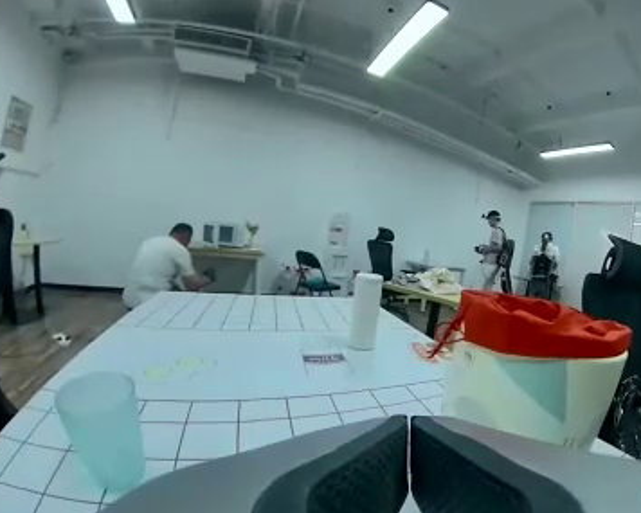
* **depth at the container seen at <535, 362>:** 0.5 feet
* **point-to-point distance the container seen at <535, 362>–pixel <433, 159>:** 15.8 feet
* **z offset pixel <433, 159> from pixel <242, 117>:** 2.0 feet
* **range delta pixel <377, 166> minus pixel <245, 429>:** 12.3 feet
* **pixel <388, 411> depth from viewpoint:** 1.2 feet
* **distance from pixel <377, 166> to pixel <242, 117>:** 6.7 feet
